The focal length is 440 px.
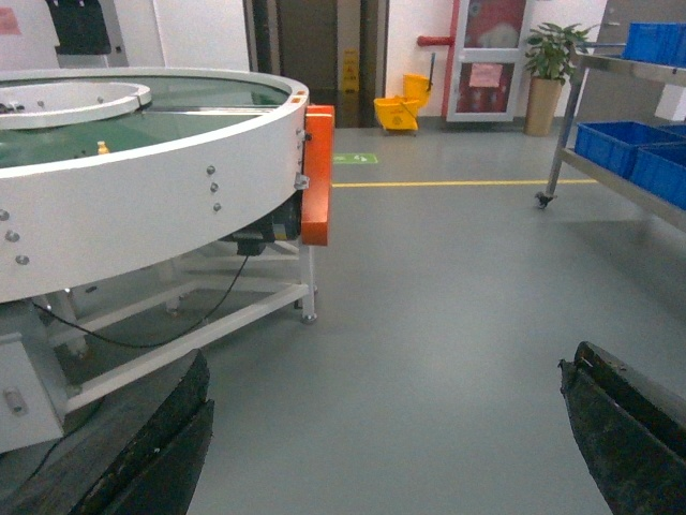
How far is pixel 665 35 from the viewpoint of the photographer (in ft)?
6.513

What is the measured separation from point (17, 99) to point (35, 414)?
118.4cm

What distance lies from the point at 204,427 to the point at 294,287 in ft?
5.098

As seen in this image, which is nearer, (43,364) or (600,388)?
(600,388)

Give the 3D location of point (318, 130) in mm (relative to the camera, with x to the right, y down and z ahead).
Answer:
(-102, -418, 1317)

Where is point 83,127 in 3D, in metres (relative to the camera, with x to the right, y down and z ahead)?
(-0.741, -0.387, 1.186)

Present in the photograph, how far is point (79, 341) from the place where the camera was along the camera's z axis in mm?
1522

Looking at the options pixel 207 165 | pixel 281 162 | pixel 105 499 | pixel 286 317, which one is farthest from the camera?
pixel 286 317

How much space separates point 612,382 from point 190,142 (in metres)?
0.969

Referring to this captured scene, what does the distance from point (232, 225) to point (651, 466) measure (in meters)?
1.042

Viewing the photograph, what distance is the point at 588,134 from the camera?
2.333m

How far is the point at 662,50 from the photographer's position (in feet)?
6.562

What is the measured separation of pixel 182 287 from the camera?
1.654 metres

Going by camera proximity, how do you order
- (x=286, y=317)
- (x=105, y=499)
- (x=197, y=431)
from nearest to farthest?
(x=105, y=499)
(x=197, y=431)
(x=286, y=317)

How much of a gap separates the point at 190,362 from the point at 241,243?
53.75 inches

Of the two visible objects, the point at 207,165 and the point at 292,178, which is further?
the point at 292,178

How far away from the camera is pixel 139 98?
4.658 ft

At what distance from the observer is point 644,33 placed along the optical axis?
6.897 ft

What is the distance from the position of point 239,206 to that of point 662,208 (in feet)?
5.777

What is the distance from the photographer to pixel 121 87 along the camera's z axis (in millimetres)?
1607

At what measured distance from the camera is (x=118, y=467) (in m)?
0.067

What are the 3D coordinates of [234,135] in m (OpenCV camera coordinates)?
(-0.271, -0.303, 0.993)
